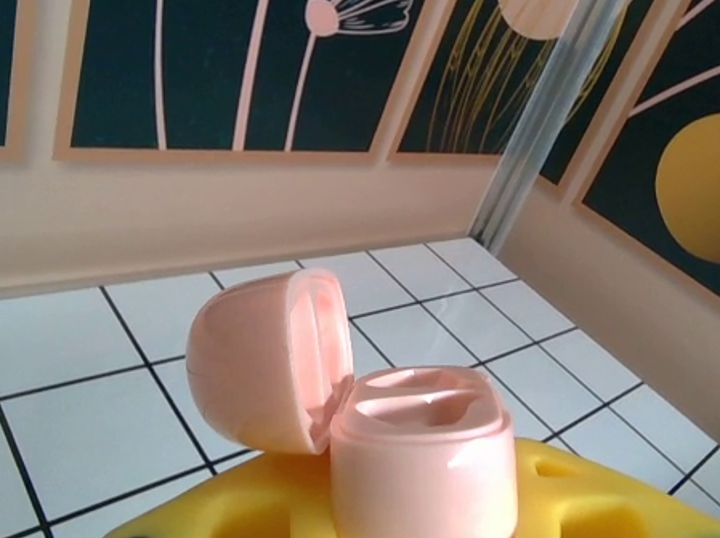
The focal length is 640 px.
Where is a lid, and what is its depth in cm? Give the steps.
Pixel: (271, 375)
Opposite edges: (264, 279), (276, 449)
Apparent span = sqrt((276 - 264)^2 + (449 - 279)^2) = 170 px
Real span ≈ 2.0 cm
Distance = focal length * real span / apparent span = 640 * 2.0 / 170 = 7.5 cm
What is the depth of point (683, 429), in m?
0.67
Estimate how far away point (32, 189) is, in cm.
48.1
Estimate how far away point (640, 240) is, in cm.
80.0
